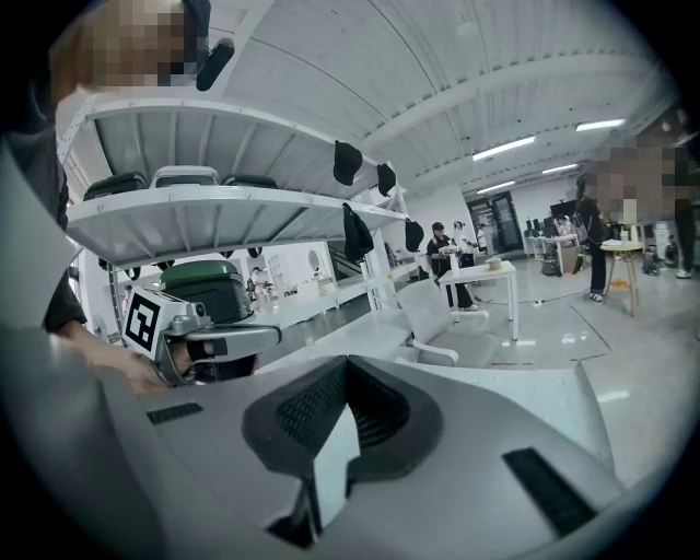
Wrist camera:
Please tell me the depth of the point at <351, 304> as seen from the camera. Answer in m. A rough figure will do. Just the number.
4.1

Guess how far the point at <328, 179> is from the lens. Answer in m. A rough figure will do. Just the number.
1.2

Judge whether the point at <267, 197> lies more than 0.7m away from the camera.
No

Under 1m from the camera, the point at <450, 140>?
No

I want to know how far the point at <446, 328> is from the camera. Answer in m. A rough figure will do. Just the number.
1.2

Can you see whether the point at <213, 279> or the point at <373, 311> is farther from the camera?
point at <373, 311>

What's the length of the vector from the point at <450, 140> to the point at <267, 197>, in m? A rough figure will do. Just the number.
3.4

